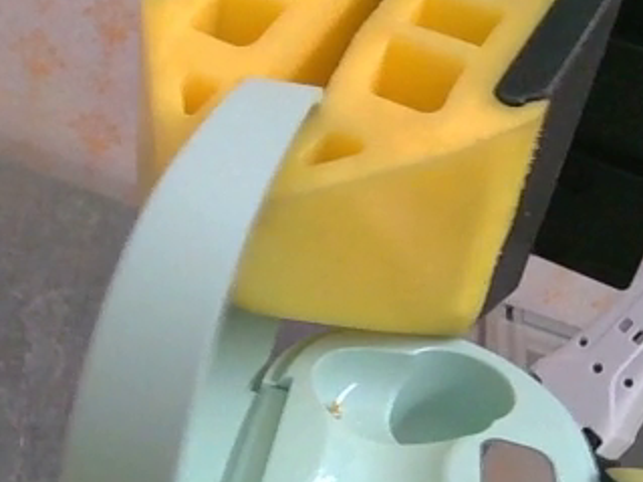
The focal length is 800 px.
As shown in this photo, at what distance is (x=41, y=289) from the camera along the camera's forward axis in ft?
2.14

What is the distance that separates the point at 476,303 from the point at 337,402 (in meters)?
0.02

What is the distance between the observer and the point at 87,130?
81.4 cm

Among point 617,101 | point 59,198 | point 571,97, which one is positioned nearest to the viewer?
point 571,97

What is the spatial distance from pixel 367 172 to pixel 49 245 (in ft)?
2.18

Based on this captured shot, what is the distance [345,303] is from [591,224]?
7.4 centimetres

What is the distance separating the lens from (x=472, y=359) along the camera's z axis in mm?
102

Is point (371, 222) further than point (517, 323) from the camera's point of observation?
No

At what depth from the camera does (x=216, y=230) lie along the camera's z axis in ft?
0.24

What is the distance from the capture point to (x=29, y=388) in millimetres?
567

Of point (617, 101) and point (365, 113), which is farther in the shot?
point (617, 101)

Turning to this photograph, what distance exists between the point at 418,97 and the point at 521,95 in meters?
0.01

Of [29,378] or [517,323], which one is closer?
[29,378]

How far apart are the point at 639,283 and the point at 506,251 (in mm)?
399

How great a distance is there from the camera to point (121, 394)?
0.07 meters

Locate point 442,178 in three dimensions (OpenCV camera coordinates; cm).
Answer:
(1.3, -0.7, 8.7)

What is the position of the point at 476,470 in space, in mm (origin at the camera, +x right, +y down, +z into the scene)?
(17, 25, 86)

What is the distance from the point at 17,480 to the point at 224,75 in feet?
1.58

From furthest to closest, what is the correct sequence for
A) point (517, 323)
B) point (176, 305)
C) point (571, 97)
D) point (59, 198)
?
point (517, 323) → point (59, 198) → point (571, 97) → point (176, 305)

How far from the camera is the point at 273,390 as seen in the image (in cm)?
9.4

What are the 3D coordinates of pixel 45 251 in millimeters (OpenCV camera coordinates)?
(-243, 9, 691)

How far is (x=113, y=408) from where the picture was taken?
7.1cm

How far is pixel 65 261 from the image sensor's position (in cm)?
68.9
